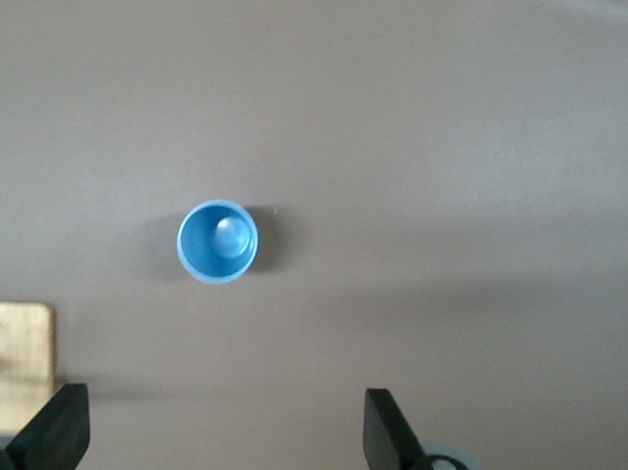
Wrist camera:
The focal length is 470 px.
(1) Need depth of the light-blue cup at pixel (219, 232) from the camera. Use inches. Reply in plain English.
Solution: Estimated at 21.5in.
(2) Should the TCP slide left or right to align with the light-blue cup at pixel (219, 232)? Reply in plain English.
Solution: The answer is left.
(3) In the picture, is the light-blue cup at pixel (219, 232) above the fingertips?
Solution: Yes.
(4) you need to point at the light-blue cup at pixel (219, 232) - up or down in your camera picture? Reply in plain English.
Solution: It's up.
